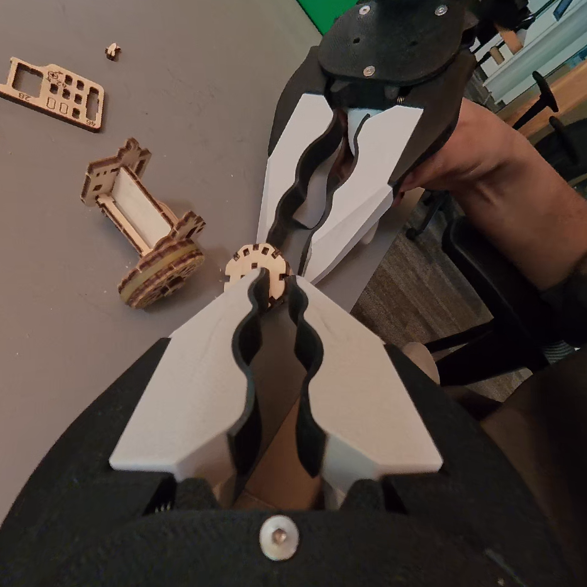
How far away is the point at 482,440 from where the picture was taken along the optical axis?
6.9 centimetres

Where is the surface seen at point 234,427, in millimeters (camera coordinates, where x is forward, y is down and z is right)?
(69, 29, -13)

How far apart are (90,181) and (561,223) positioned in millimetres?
357

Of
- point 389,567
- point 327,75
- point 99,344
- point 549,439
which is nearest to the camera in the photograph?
point 389,567

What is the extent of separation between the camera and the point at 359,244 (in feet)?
0.85

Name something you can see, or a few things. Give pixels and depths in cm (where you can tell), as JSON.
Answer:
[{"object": "small scrap", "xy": [112, 51], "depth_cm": 17.8}, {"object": "notched round disc", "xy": [256, 263]}, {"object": "partly built wooden model", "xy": [145, 222], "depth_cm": 12.4}]

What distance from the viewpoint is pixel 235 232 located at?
0.609 feet

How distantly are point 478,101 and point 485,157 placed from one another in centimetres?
515.7

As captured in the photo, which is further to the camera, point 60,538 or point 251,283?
point 251,283

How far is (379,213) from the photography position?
0.543 feet

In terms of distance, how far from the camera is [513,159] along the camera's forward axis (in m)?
0.26

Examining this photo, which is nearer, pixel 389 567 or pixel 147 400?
pixel 389 567

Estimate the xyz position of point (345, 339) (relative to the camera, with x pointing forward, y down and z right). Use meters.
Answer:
(0.096, 0.014, 0.015)

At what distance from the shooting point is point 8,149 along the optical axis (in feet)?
0.43

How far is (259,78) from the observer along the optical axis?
0.859 ft

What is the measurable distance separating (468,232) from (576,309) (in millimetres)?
118

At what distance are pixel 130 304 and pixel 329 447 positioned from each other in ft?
0.30

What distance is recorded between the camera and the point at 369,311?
1.49 meters
